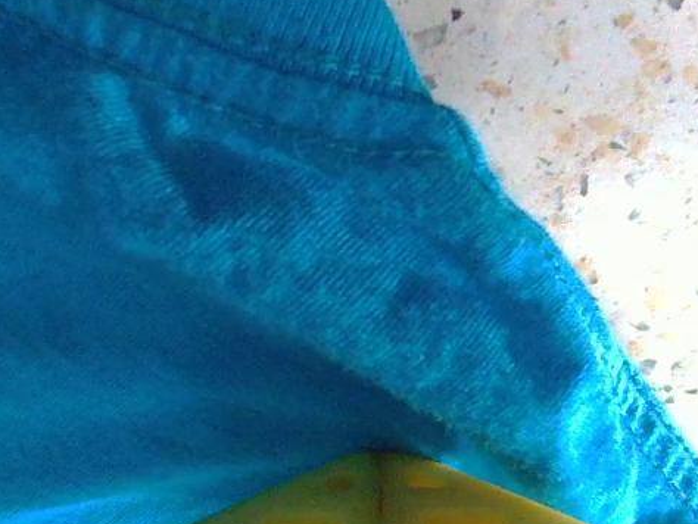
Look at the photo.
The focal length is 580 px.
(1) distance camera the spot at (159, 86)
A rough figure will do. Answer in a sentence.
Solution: Judging by eye, the spot at (159, 86) is 6 centimetres from the camera.
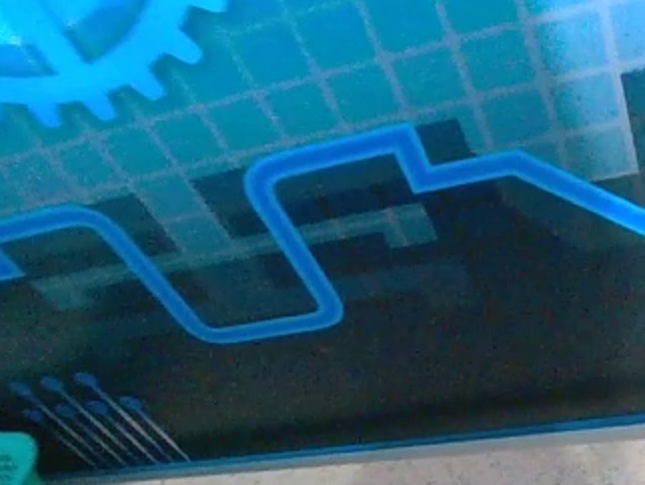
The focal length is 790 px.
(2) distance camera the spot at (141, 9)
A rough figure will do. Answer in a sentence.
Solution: Judging by eye, the spot at (141, 9) is 43 centimetres from the camera.
